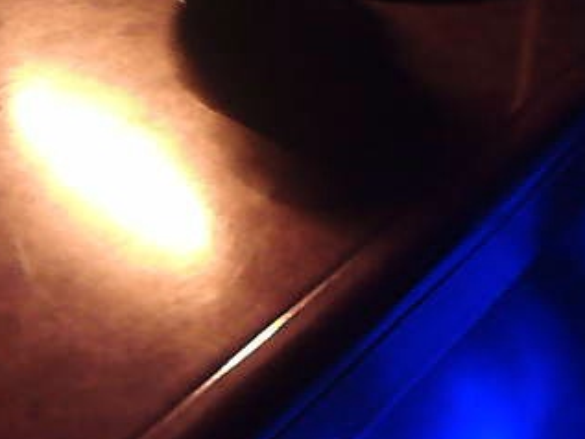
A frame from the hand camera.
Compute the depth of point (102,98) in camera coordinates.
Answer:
323 millimeters, roughly.
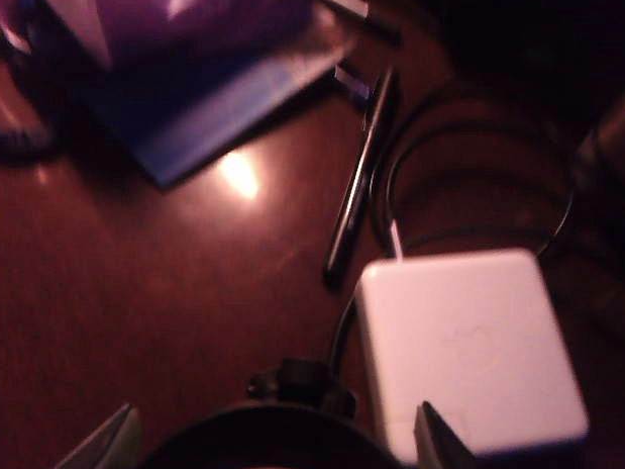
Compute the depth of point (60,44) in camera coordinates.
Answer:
259 millimeters, roughly.
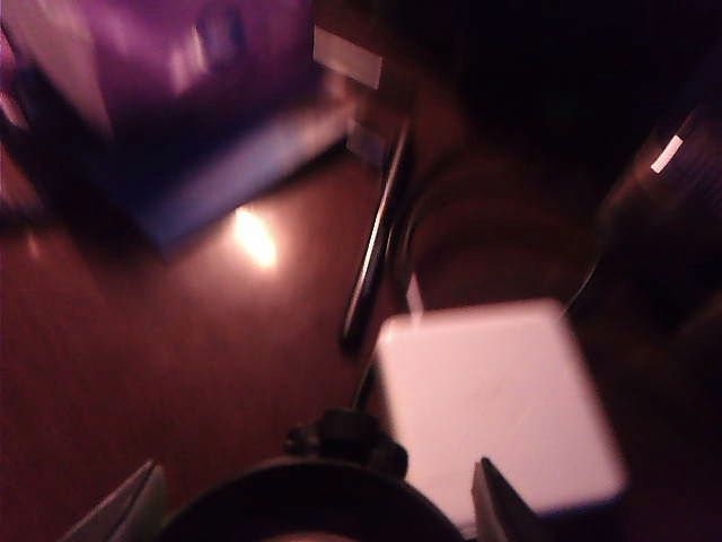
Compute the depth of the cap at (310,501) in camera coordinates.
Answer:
85 millimeters, roughly.
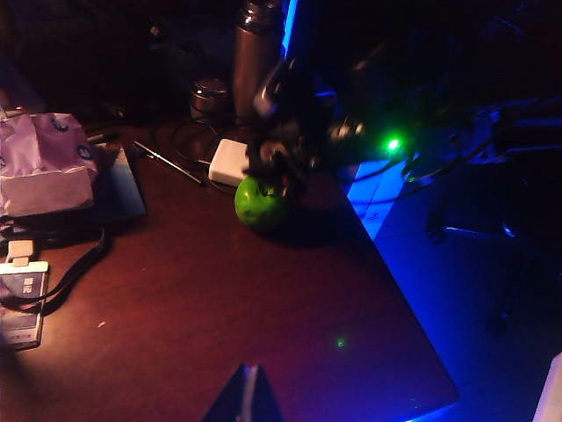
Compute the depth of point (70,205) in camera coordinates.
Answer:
511 millimeters, roughly.
